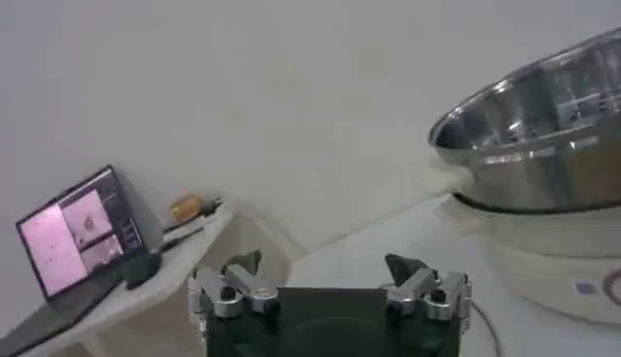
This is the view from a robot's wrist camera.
Question: Compute the depth of the surface at (x=511, y=27) in camera coordinates. Report lengths in millimeters.
Answer: About 623 millimeters

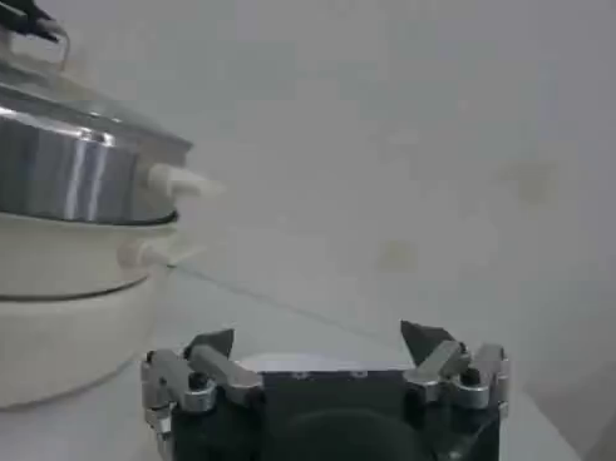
Question: Compute the depth of the surface at (x=181, y=279) in camera coordinates. Report lengths in millimeters.
Answer: About 668 millimeters

